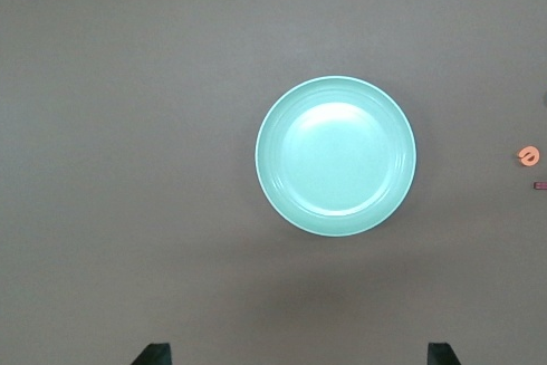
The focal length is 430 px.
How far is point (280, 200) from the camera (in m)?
0.549
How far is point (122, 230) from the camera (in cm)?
56.8
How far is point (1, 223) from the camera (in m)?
0.565
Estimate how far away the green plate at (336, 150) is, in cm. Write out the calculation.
True span ≈ 19.7 cm
Edge pixels: (279, 212), (392, 99)
Span in the image = sqrt((392 - 279)^2 + (212 - 99)^2) = 160 px
Depth = focal length * true span / span in the image = 430 * 19.7 / 160 = 52.9 cm
